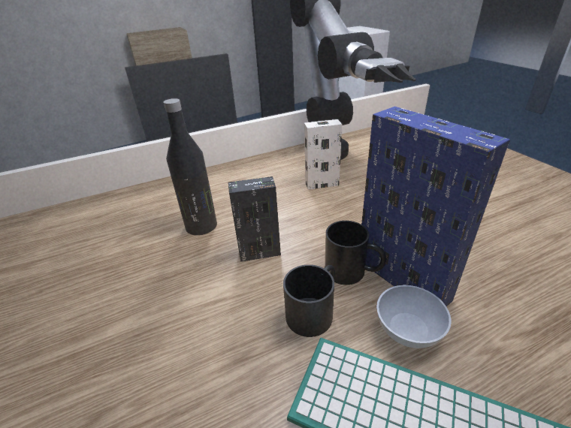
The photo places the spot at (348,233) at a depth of 67.2 centimetres.
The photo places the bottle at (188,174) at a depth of 70.3 centimetres.
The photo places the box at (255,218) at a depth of 65.8 centimetres.
